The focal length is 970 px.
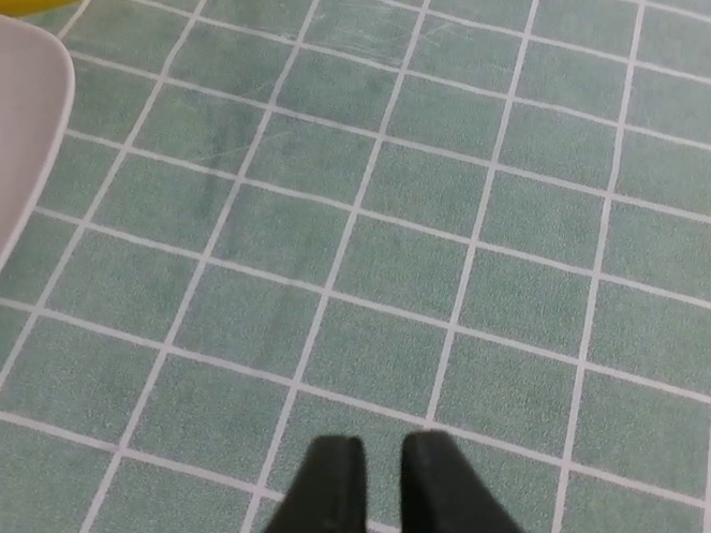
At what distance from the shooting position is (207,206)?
1.254 feet

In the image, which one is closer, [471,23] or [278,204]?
[278,204]

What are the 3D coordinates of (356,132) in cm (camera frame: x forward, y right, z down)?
(41.0, 0.0, -5.7)

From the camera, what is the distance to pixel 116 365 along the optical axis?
342 millimetres

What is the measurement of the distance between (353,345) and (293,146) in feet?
0.314

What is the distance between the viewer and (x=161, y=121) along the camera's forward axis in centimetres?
40.4

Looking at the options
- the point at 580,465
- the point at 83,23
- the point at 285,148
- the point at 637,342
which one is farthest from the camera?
the point at 83,23

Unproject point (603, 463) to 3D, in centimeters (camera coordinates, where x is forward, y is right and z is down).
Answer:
(33.8, 8.5, 6.8)

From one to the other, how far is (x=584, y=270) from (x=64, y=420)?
0.201m

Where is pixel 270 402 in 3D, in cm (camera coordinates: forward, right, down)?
(34.0, -3.0, 4.8)

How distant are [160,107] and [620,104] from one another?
0.200 m

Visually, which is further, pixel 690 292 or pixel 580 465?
pixel 690 292

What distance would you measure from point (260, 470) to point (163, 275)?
0.280 feet

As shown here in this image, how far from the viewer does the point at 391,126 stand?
0.413 meters

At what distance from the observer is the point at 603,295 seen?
14.79 inches

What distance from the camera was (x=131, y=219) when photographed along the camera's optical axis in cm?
37.6

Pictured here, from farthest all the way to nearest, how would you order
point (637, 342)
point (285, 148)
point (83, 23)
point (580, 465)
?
point (83, 23)
point (285, 148)
point (637, 342)
point (580, 465)

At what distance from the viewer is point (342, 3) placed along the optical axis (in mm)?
452

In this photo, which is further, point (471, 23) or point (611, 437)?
point (471, 23)

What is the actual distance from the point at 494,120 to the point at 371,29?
0.074m

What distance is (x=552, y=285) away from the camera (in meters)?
0.376

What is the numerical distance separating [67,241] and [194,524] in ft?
0.399

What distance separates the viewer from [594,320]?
1.211 feet
